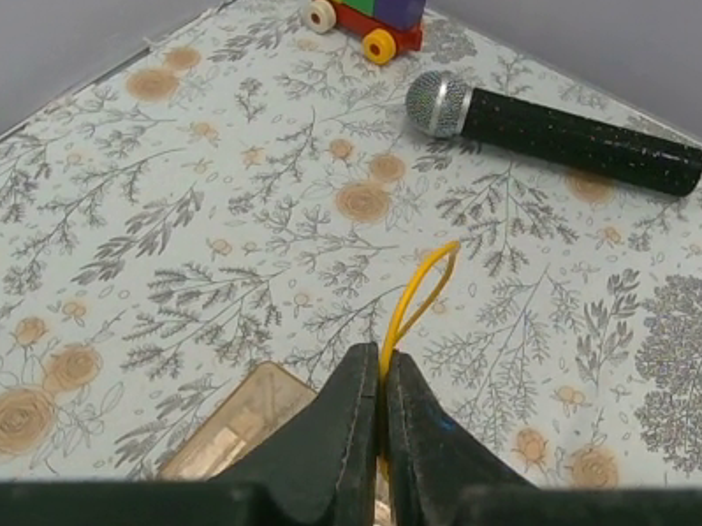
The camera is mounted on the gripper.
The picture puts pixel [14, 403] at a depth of 39 centimeters.
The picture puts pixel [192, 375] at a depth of 41 centimeters.
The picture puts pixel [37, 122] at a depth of 53 centimeters.
